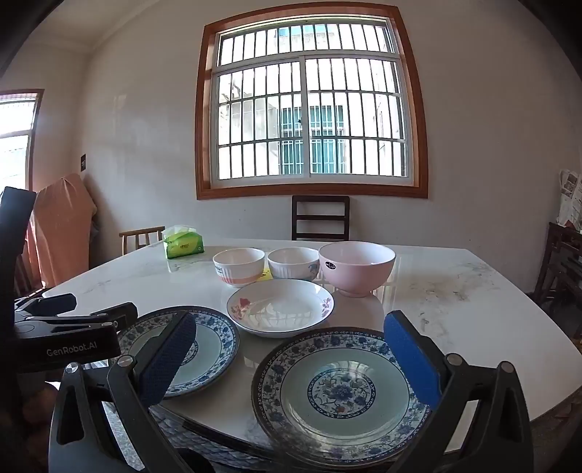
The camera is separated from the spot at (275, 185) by 131 centimetres.
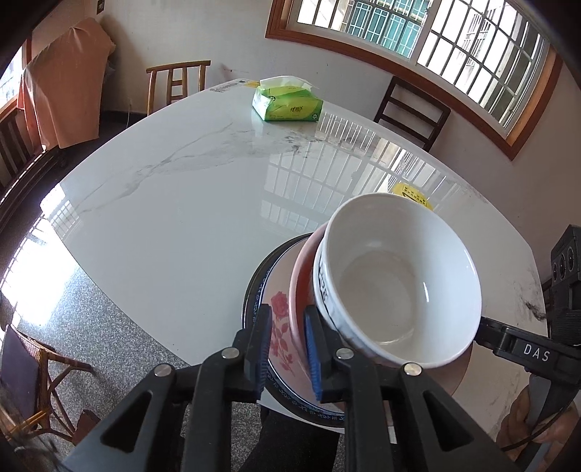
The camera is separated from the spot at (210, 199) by 26 centimetres.
